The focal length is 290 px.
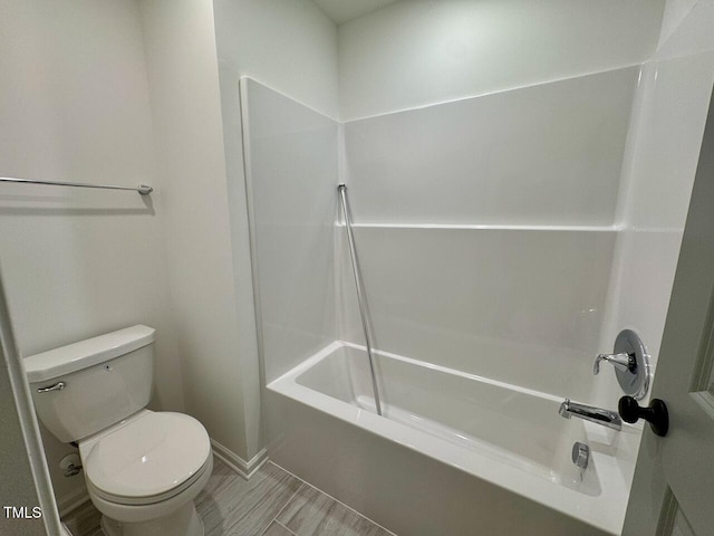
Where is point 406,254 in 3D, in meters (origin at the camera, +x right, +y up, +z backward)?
(0.30, 0.08, -1.76)

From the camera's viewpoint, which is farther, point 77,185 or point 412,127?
point 412,127

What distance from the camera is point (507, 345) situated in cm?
155

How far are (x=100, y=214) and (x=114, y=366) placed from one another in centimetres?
68

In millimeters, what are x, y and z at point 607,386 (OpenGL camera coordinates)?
(1091, -518, -1273)

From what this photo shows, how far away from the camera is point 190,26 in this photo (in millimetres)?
1218

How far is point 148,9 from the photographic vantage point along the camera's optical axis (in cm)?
134

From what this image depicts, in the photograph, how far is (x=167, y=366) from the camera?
1.62 meters

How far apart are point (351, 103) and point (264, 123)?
74 cm

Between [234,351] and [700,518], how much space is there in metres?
1.45

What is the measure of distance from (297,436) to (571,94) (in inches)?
79.5

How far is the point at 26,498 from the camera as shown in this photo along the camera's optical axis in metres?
0.34

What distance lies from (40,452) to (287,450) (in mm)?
1339

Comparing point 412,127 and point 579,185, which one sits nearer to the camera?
point 579,185

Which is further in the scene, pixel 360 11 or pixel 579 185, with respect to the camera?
pixel 360 11

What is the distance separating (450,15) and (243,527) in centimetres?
261

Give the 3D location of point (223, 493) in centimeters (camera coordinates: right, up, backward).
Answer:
(-64, -109, -141)

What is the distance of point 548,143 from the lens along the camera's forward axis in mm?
1363

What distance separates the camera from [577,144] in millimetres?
1312

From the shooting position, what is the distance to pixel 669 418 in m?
0.53

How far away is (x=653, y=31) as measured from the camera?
1.15 metres
